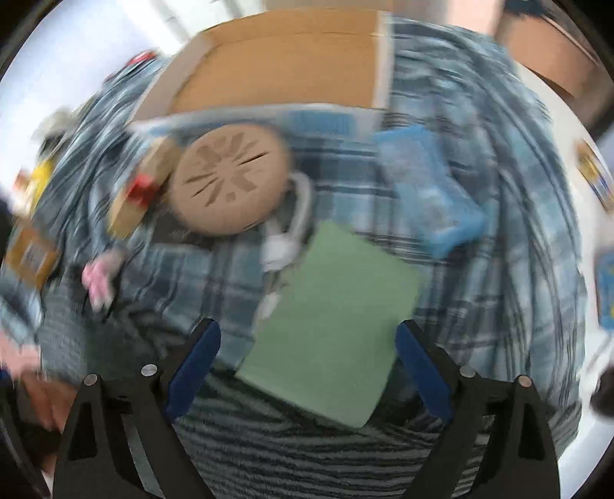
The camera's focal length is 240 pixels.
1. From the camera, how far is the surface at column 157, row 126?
0.157 metres
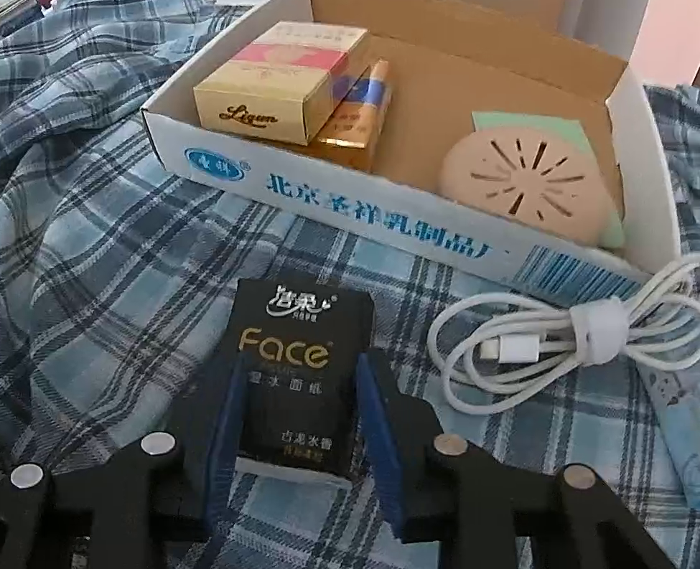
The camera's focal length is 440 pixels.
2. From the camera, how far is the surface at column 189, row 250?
0.181 metres
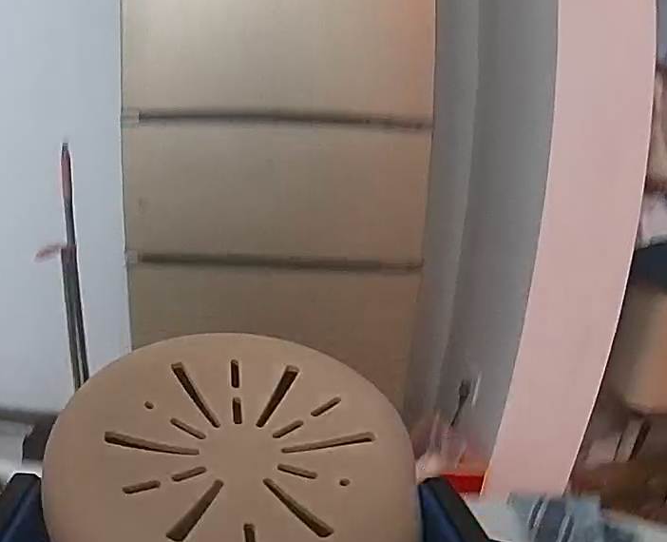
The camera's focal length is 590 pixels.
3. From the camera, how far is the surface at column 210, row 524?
0.094 metres
